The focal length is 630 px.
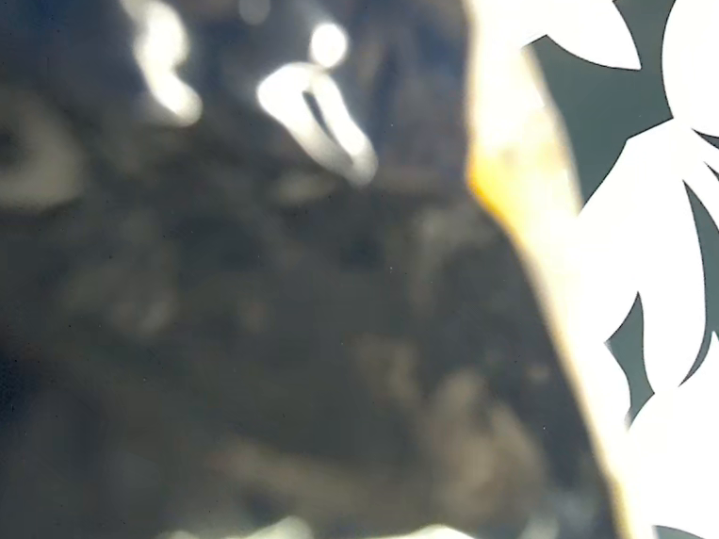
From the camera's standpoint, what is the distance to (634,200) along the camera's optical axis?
653 mm

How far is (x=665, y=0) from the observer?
643 mm

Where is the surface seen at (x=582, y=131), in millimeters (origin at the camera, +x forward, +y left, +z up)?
(661, -223, 133)

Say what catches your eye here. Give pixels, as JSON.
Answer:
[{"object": "bag", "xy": [60, 285]}]

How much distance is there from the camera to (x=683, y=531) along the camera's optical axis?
2.138 feet

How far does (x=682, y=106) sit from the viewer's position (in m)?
0.643

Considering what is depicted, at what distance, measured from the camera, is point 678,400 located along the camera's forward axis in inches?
25.59

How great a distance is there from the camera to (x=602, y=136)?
65.7 cm

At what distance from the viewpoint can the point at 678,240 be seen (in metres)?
0.646

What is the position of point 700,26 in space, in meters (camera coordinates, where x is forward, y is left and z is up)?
(0.638, -0.327, 0.222)

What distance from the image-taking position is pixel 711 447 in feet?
2.118
